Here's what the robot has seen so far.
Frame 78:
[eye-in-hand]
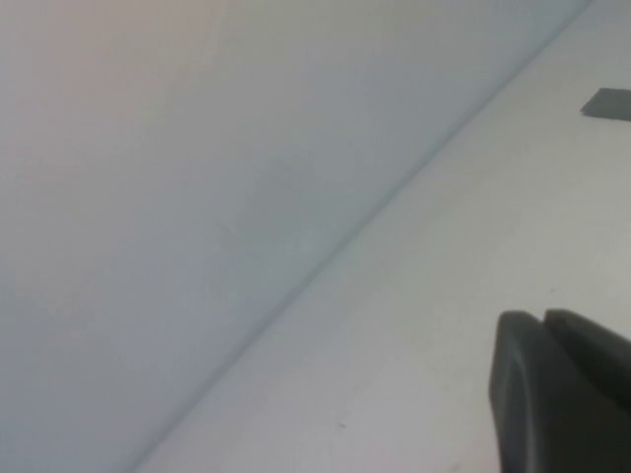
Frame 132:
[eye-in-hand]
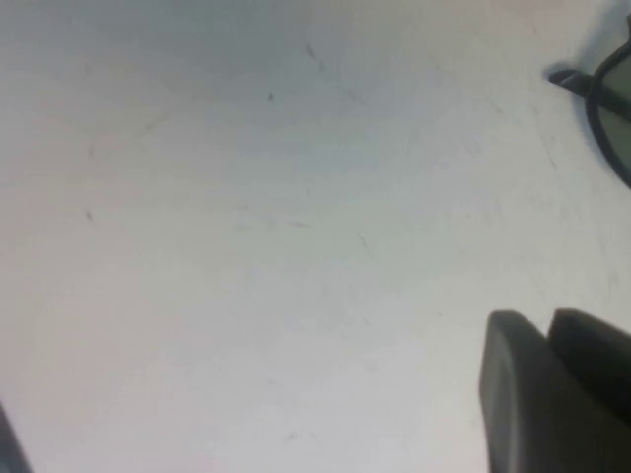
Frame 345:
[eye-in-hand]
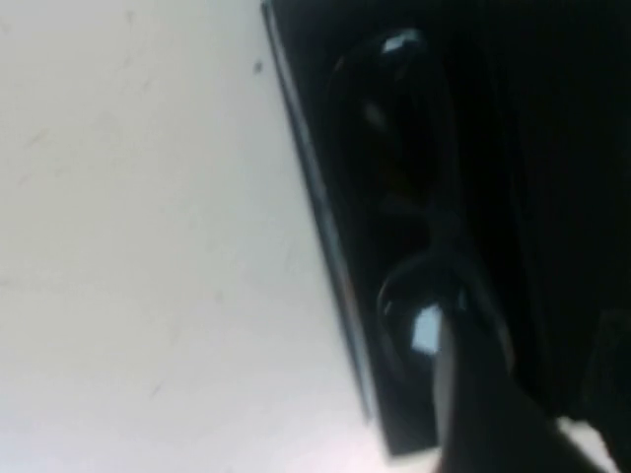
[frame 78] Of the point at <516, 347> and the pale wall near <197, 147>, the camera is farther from the pale wall near <197, 147>.
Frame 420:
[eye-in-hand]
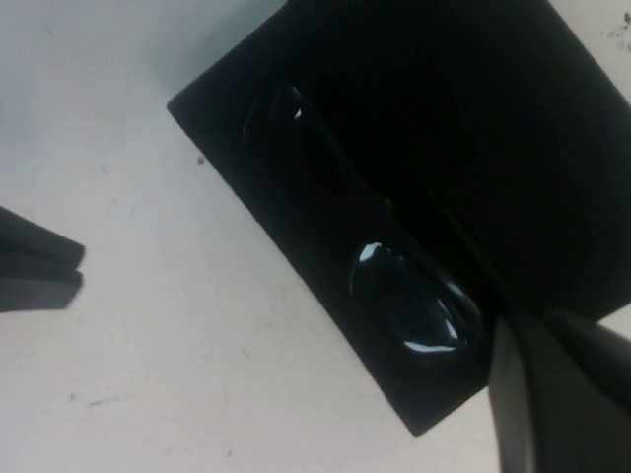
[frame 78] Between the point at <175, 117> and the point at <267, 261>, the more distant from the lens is the point at <267, 261>.
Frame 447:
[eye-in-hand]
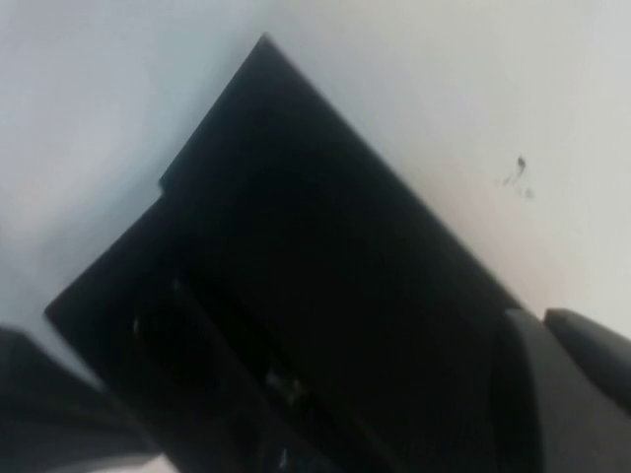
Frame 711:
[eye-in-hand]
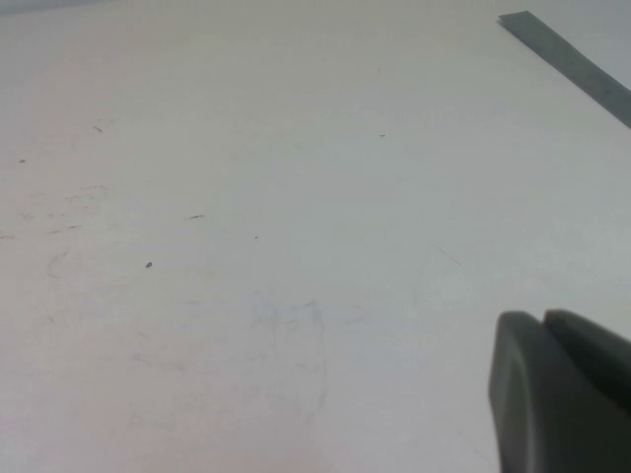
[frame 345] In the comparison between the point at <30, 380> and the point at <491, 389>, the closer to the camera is the point at <491, 389>.
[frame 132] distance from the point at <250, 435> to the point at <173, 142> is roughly 12.6 centimeters
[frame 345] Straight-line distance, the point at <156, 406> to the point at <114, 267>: 5.5 centimeters.
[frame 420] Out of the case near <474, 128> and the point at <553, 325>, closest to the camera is the point at <553, 325>.
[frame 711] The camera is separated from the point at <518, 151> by 44.2 centimeters.
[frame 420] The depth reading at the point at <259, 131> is 25.6 centimeters.
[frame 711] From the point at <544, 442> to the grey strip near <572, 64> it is 53.2 centimeters.
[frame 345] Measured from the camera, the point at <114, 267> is 21.8 centimeters away.
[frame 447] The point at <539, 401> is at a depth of 8.4 centimeters.
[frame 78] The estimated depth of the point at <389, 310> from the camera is 63.1 centimeters.
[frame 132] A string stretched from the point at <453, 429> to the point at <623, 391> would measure 16.8 centimeters.
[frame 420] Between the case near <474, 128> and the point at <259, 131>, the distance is 8.9 centimeters.
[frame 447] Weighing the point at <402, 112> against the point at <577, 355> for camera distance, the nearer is the point at <577, 355>.
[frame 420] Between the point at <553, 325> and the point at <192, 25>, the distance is 22.7 centimeters.
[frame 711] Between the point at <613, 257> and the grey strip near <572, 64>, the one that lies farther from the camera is the grey strip near <572, 64>.
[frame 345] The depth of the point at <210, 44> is 20.6 centimeters.
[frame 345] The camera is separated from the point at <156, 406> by 22.8 centimeters.
